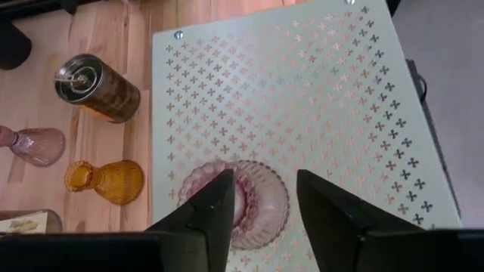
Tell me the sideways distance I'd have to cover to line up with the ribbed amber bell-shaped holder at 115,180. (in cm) left 19.6 centimetres
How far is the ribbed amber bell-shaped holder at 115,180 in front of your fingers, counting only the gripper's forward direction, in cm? ~20.2 centimetres
